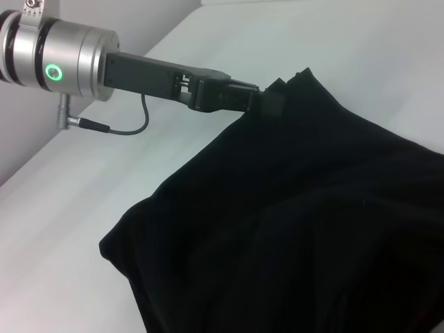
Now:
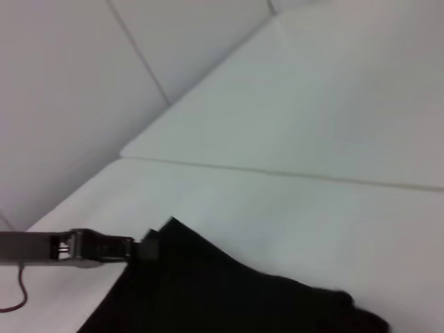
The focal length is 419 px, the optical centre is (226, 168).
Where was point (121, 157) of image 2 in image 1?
[202, 5]
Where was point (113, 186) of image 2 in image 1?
[196, 33]
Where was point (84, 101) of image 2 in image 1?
out of view
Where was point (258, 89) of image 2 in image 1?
out of view
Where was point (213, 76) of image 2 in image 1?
out of view
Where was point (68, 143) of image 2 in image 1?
out of view
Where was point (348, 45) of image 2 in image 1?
out of view
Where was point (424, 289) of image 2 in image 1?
out of view
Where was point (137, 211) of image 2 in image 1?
[221, 52]
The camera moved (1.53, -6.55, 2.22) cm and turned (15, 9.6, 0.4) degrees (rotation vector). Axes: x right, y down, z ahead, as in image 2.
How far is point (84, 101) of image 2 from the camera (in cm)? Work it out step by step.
In image 1: out of view, so can't triangulate
Depth: about 79.8 cm
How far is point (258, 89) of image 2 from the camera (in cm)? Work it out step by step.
In image 1: out of view, so can't triangulate
Depth: about 75.0 cm
